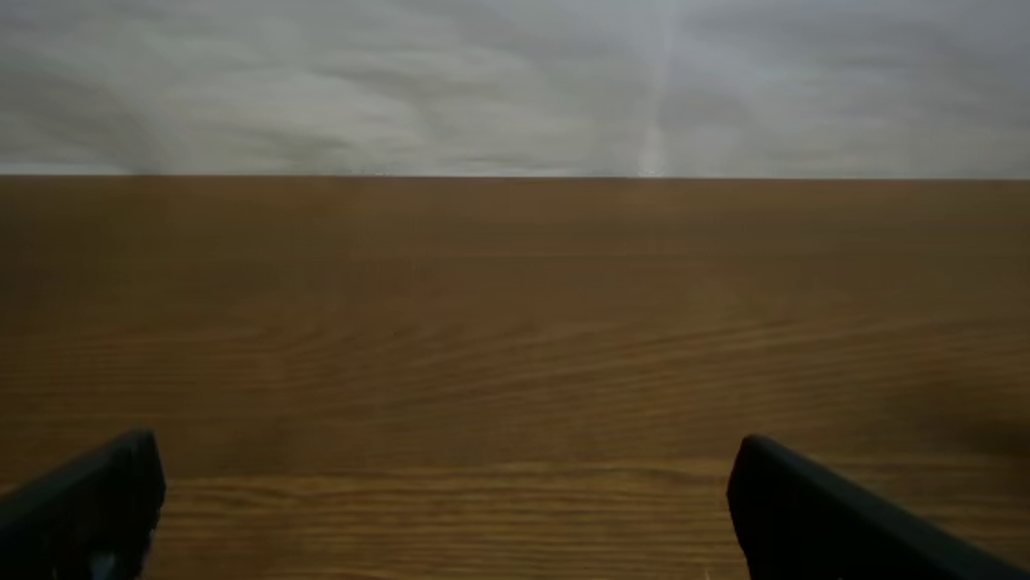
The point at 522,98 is 9 cm above the work surface.
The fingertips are 17 cm off the work surface.
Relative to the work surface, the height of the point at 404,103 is 8 cm.
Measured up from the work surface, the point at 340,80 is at 10 cm.
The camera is 25 cm above the work surface.
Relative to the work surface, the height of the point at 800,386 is 0 cm.
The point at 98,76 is 11 cm above the work surface.
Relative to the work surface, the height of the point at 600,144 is 4 cm.
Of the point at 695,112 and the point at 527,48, the point at 527,48 is higher.
